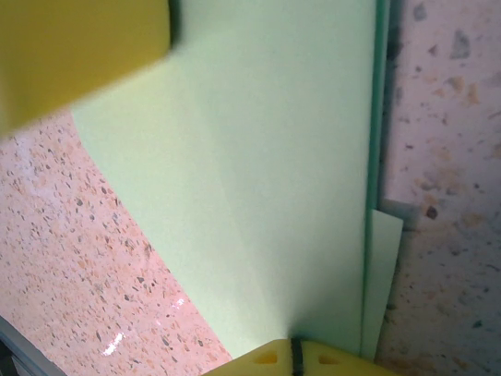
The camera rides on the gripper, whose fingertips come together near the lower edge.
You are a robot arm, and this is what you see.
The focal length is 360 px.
in-plane offset from the tool axis to the slim pale green paper plane: 0.6 inches left and 2.1 inches up
the slim pale green paper plane along-axis distance ahead of gripper: 0.5 inches
